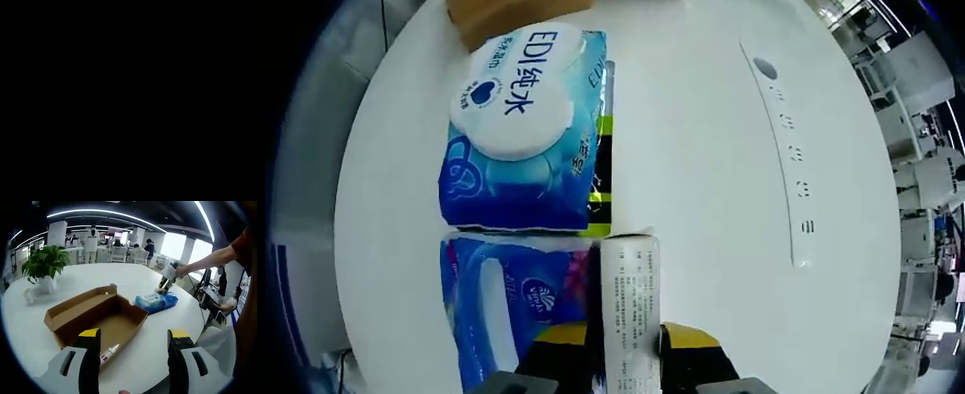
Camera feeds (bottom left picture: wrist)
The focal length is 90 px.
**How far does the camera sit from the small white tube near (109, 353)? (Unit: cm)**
20.0 centimeters

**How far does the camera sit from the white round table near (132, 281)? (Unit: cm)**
69.7 centimeters

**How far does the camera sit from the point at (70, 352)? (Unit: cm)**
4.7 centimeters

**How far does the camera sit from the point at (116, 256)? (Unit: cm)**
271.5 centimeters

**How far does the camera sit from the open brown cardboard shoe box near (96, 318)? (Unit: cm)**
29.9 centimeters

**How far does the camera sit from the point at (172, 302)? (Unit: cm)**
48.4 centimeters

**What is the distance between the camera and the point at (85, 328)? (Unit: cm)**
26.0 centimeters

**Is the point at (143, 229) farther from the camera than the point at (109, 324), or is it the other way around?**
The point at (143, 229)

